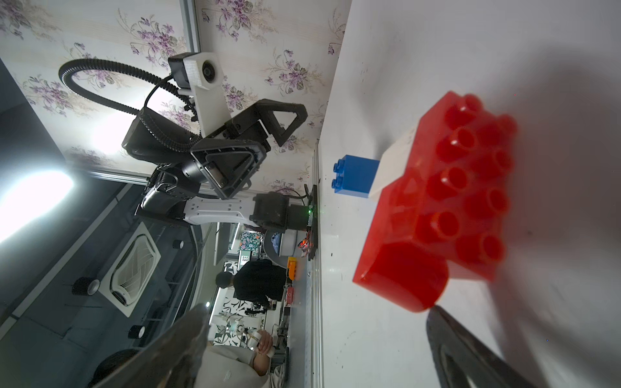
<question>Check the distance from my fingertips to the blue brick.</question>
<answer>I'd put it at 12.5 cm.</answer>
